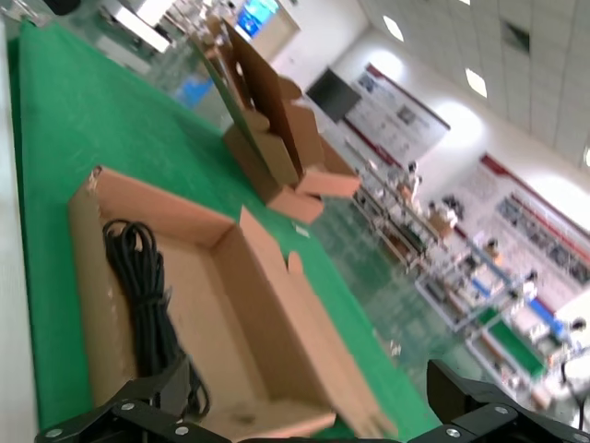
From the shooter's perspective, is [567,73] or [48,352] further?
[567,73]

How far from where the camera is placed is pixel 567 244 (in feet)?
14.068

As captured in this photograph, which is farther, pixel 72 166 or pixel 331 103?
pixel 331 103

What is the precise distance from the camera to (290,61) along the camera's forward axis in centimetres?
530.2

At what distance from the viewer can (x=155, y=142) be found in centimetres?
57.9

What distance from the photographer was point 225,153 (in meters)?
0.835

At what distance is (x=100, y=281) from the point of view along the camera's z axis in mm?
273

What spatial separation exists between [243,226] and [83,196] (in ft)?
0.683

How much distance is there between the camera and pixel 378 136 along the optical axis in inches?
212.66

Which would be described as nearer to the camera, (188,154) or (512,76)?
(188,154)

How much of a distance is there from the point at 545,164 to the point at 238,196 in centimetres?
529.3

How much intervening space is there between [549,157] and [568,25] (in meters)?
1.967

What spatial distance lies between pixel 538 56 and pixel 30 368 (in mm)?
4811

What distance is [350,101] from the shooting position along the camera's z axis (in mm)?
5233

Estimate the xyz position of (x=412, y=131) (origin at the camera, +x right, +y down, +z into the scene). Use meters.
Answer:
(1.698, -1.334, 5.275)

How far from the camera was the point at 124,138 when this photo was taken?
508 millimetres

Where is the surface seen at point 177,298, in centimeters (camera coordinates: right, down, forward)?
(-12.1, 7.7, 36.7)
